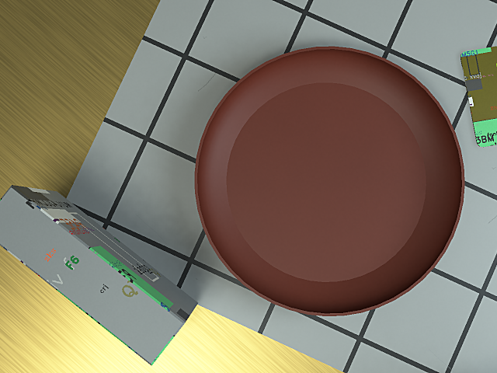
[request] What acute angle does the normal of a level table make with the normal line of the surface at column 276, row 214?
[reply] 0°.
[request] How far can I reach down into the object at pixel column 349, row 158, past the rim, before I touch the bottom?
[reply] 0.014 m.
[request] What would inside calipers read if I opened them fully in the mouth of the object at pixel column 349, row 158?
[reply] 0.138 m.
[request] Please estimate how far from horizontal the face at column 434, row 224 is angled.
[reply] 32°.
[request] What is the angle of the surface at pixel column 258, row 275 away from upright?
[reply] 56°.
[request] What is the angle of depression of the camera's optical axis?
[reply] 87°.
